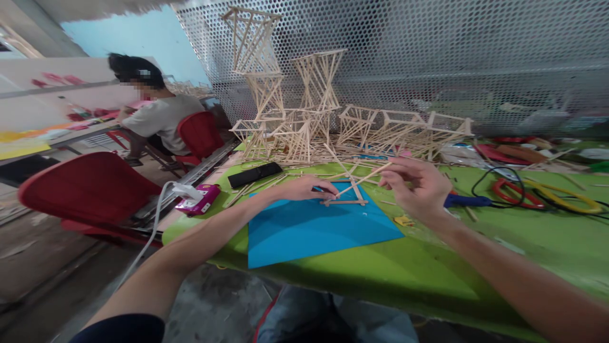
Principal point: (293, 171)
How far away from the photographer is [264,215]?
346 mm

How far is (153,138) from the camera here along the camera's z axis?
4.662ft

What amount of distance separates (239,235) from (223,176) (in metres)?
0.250

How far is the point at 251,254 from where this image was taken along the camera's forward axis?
0.905ft

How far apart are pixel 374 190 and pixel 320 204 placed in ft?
0.504

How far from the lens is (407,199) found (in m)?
0.227

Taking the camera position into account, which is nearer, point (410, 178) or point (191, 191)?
point (410, 178)

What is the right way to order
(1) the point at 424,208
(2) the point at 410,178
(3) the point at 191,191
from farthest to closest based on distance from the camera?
1. (3) the point at 191,191
2. (2) the point at 410,178
3. (1) the point at 424,208

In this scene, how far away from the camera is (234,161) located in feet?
1.777

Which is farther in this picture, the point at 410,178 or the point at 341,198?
the point at 341,198

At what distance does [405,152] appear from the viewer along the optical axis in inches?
20.44

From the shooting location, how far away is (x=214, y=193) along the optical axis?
15.58 inches

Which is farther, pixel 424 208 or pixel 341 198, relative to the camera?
pixel 341 198

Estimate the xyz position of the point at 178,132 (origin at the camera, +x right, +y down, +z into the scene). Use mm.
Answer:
(-825, -372, 1073)

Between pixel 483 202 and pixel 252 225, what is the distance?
1.659 ft

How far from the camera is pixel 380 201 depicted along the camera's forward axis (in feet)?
1.187

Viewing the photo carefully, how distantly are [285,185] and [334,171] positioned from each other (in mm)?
209

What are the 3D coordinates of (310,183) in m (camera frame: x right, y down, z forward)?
(0.035, 0.033, 0.320)

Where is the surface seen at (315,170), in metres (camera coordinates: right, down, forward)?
(0.066, -0.006, 0.475)

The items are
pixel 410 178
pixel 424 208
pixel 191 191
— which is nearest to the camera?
pixel 424 208

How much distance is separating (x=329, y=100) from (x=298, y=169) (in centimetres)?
29.6

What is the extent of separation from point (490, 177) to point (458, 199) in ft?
0.661

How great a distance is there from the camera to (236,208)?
29.3cm
